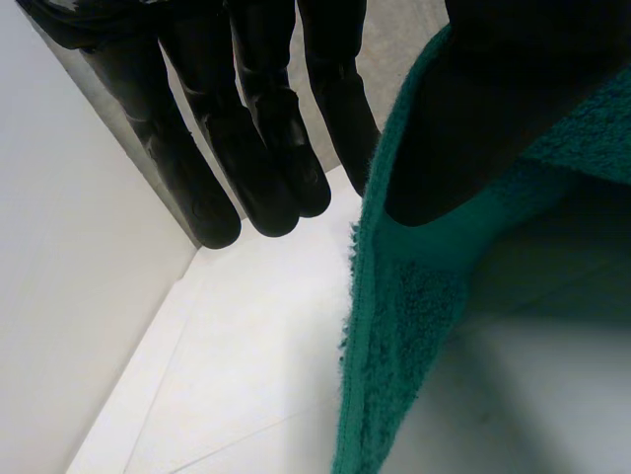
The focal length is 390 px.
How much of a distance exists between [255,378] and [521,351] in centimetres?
17.7

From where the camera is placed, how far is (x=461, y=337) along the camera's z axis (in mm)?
210

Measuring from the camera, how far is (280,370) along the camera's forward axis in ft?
0.896

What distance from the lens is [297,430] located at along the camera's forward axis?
0.718 feet

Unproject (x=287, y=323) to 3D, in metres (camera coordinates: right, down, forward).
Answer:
(-0.024, 0.069, 0.324)

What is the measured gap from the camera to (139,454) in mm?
274

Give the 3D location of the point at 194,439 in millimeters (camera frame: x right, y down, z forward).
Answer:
(-81, 133, 256)

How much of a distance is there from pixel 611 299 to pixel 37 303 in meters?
0.458

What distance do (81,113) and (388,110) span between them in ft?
1.689

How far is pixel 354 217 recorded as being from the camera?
0.451m

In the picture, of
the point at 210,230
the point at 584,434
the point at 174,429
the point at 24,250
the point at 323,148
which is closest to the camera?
the point at 210,230

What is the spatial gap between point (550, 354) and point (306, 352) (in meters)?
0.154

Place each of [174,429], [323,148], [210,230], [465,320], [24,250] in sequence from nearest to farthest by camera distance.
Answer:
[210,230] < [465,320] < [174,429] < [24,250] < [323,148]

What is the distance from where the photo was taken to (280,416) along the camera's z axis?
0.772 ft

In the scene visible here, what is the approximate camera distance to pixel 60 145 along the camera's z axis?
0.530 m

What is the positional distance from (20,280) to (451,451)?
405 millimetres

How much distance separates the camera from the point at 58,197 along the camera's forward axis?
47.7 centimetres

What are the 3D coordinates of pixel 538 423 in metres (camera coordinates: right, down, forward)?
(0.091, 0.075, 0.158)

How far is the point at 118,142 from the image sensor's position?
68.5 centimetres

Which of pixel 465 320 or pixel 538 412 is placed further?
pixel 465 320

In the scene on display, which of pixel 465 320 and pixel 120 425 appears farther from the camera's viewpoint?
pixel 120 425

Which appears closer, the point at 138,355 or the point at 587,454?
the point at 587,454

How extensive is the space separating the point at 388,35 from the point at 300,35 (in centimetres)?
15.0
